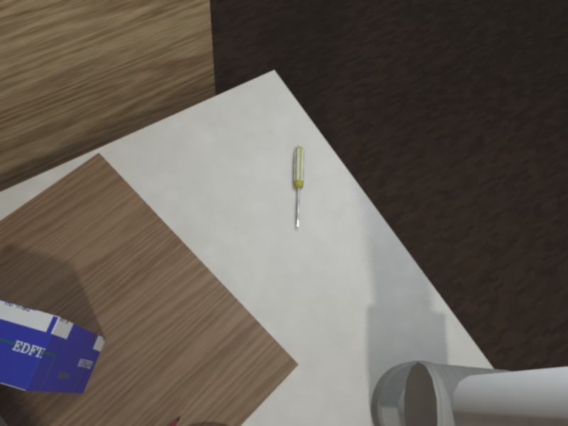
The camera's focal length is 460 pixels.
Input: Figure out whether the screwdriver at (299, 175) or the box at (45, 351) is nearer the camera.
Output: The box is closest.
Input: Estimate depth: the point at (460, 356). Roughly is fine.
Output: It's 622 mm away.
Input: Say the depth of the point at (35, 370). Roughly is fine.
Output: Maybe 412 mm.
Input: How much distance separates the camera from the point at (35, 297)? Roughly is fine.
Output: It's about 595 mm away.
